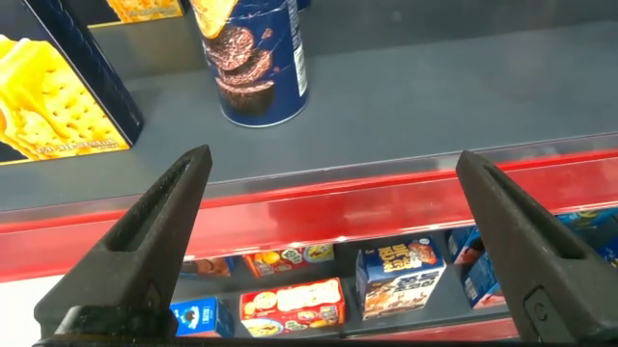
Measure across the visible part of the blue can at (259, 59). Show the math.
Actual span ≈ 6.0 cm
Edges: (210, 66), (304, 53)
Span in the image = √((304 - 210)² + (66 - 53)²) = 95 px
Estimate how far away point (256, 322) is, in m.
0.455
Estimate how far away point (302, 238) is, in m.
0.202
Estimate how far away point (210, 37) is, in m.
0.177
